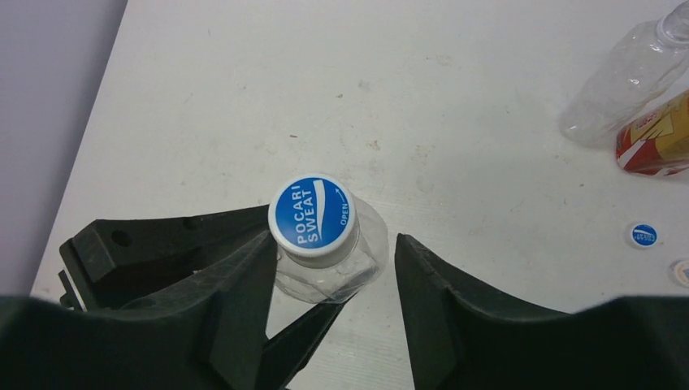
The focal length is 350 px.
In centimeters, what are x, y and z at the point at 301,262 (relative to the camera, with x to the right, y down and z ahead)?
(-1.4, 2.3, 11.9)

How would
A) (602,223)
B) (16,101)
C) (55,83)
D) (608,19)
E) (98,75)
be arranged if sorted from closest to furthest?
(602,223), (608,19), (16,101), (55,83), (98,75)

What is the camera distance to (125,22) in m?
0.649

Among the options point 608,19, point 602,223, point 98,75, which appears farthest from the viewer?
point 98,75

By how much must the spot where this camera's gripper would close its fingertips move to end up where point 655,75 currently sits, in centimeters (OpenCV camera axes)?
(27.3, -12.1, 15.1)

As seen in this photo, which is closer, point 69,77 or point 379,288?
point 379,288

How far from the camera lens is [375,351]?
0.455 metres

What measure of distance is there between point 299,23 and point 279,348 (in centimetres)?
54.7

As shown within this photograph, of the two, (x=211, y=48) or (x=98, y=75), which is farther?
(x=98, y=75)

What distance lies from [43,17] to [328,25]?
44.9 cm

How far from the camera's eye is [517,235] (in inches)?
17.59

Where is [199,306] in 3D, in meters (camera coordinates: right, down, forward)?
(-0.028, 0.022, 0.070)

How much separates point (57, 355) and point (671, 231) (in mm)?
565

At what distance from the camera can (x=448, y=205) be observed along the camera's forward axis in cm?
47.1

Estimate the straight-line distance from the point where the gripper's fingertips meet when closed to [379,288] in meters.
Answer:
0.341

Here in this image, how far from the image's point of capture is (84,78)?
62.7 centimetres

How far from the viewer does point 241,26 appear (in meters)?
0.595

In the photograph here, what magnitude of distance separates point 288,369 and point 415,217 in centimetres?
35.3

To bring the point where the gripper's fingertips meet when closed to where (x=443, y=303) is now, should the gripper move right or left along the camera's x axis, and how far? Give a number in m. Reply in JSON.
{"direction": "right", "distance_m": 0.025}

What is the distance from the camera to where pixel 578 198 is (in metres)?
0.440

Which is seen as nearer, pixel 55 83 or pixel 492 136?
pixel 492 136

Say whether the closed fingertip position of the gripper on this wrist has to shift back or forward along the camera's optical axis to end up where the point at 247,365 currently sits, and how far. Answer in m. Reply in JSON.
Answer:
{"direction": "back", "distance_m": 0.053}

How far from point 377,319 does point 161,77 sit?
1.757 ft

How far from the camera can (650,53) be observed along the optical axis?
0.294m

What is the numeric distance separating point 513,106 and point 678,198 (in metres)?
0.218

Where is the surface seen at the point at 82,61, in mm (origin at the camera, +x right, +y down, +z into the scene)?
(-461, -236, 618)

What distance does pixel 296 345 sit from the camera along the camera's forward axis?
0.156 m
